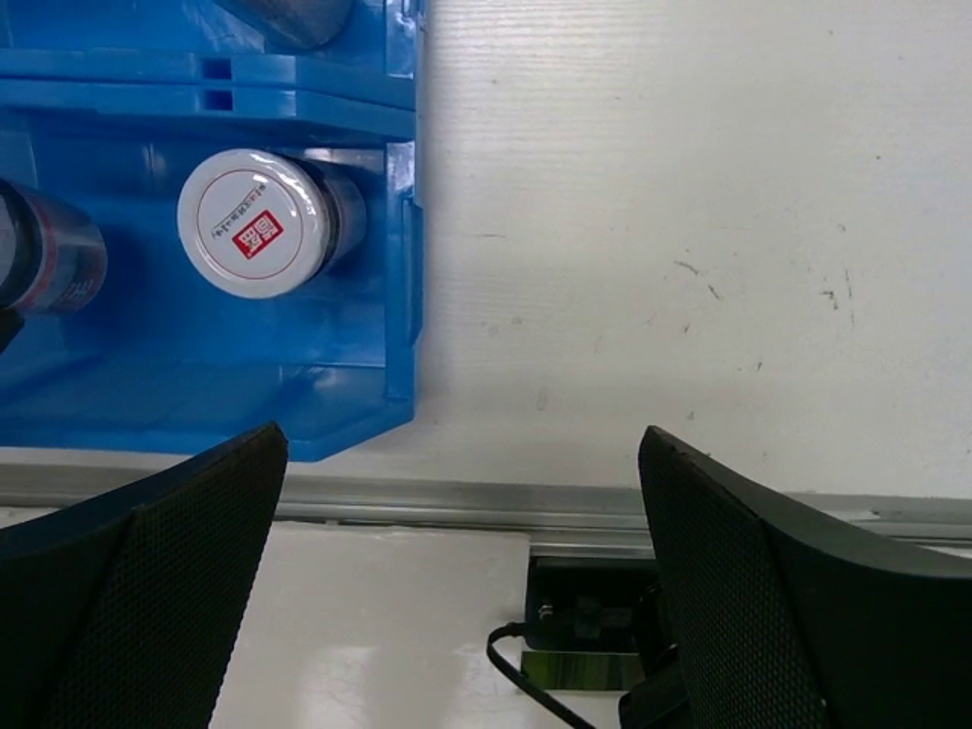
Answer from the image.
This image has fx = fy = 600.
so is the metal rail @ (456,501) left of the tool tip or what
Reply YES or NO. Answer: YES
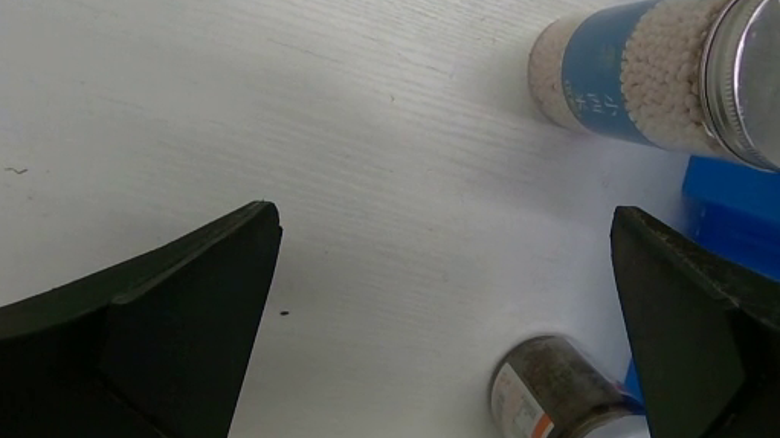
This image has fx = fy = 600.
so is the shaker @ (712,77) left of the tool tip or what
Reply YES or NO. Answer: NO
